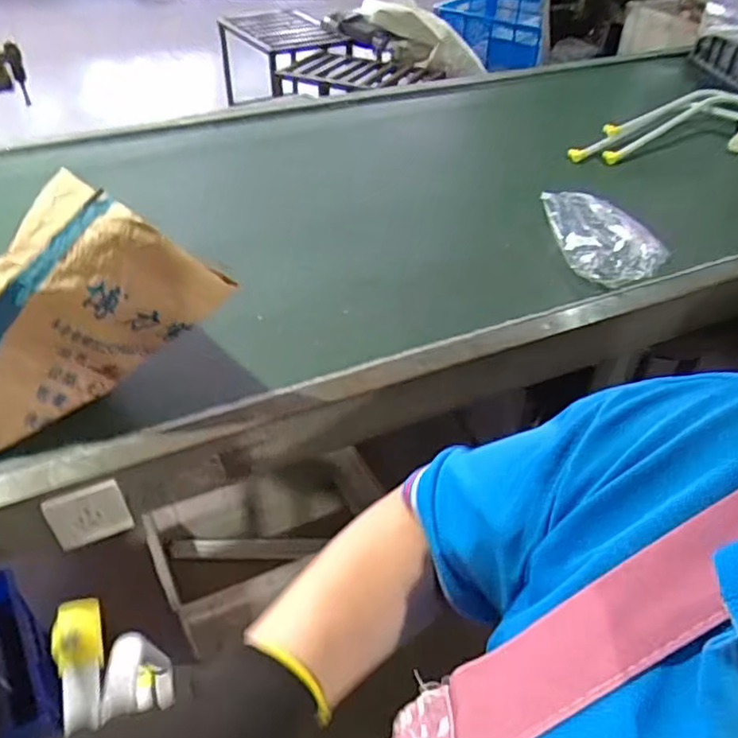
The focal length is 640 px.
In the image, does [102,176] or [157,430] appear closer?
[157,430]

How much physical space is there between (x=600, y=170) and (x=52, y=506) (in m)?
1.362

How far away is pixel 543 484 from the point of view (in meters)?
0.311

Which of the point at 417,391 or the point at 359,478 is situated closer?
the point at 417,391

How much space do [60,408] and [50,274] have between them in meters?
0.191

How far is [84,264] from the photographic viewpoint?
76.3 cm

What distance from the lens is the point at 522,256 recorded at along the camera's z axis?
122.1 centimetres

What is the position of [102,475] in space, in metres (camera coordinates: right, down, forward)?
(-0.325, 0.130, 0.775)

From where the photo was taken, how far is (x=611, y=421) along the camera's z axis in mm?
288

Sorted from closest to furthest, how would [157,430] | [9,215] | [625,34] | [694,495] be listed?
1. [694,495]
2. [157,430]
3. [9,215]
4. [625,34]

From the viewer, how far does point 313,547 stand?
5.676 ft

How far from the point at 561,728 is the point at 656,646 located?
44mm

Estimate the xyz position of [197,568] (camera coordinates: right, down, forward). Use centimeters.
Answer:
(-45.4, 52.8, 168.8)

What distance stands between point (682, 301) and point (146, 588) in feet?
4.935

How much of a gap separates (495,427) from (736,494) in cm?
146.8

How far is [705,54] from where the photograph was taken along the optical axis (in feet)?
6.532

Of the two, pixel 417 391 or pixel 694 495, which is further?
pixel 417 391

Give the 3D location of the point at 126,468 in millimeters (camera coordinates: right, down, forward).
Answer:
(-298, 122, 783)

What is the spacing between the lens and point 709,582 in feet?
0.703

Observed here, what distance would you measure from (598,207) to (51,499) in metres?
1.047

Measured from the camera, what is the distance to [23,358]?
2.606ft

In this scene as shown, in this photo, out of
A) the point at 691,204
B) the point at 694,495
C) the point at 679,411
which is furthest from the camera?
the point at 691,204

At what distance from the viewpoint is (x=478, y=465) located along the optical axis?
0.375 m
